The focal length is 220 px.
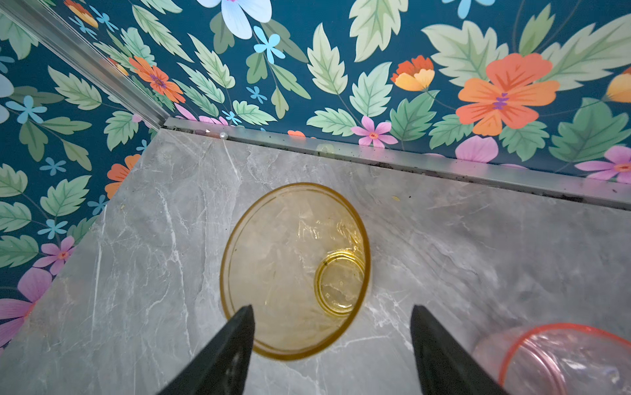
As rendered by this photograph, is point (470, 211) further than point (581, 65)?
Yes

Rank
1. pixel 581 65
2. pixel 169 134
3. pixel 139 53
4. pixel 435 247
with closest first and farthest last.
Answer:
pixel 581 65, pixel 435 247, pixel 139 53, pixel 169 134

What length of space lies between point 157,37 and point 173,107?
7.42 inches

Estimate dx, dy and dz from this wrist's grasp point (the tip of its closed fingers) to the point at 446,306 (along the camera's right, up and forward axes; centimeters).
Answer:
(11.0, -5.1, 11.3)

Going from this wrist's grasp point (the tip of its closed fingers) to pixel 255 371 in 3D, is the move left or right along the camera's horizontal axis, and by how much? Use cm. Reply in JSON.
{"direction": "left", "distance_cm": 7.5}

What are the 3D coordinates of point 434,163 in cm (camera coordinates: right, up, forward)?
(13.5, 3.3, 28.7)

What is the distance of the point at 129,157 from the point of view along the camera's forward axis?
47.3 cm

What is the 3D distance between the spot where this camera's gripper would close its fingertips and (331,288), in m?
0.151

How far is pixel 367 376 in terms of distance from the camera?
0.658ft

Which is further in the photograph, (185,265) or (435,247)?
(185,265)

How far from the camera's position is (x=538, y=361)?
17.7cm

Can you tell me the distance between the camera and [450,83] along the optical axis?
209 mm

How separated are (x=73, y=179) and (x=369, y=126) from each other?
21.13 inches

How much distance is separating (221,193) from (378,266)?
9.77 inches

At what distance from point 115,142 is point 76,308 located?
0.290m

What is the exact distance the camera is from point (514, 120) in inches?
8.48

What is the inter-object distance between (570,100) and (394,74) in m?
0.146

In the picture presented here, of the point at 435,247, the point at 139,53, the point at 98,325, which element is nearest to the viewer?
the point at 435,247

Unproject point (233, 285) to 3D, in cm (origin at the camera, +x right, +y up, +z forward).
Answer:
(-5.3, -4.9, 12.1)

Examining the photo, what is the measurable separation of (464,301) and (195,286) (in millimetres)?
305

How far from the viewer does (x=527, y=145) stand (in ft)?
0.764

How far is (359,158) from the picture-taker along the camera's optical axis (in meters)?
0.318

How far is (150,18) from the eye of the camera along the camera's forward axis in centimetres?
26.6

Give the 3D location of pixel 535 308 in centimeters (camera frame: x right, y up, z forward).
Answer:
(17.7, -9.5, 19.1)

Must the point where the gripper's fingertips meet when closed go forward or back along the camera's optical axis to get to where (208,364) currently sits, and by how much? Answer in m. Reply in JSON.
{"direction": "back", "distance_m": 0.032}

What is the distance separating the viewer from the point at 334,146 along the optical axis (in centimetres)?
33.8

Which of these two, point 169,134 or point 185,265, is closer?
point 185,265
